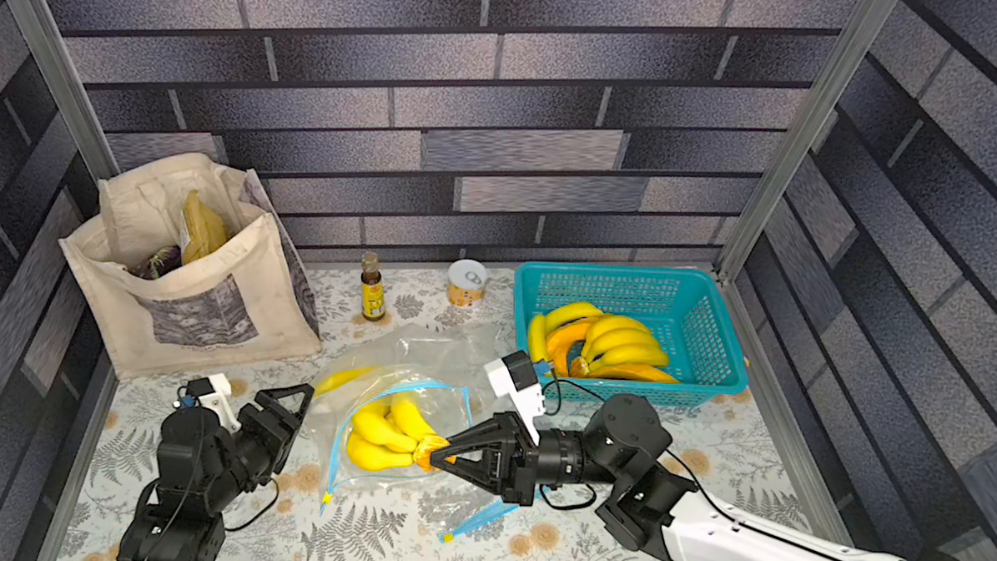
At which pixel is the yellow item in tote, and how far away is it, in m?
(208, 229), 0.969 m
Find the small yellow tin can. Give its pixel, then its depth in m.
(465, 277), 1.137 m
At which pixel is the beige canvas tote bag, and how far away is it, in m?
(185, 264), 0.851 m
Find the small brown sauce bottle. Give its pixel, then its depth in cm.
(373, 280), 107.5 cm
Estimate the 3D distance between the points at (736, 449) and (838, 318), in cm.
25.8
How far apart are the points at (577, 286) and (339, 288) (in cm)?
48.1
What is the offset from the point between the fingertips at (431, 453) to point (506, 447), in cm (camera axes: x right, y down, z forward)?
7.6, -1.3, -2.6
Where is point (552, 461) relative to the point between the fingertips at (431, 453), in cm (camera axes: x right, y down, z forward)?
12.4, 0.4, -1.8
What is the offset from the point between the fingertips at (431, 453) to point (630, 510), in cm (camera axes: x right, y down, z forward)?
19.7, 4.8, -3.9
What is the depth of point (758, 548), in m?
0.52
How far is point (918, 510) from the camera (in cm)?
80.2
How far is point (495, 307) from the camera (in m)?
1.17
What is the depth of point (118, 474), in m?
0.95
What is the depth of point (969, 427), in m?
0.73
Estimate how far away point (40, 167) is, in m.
0.92
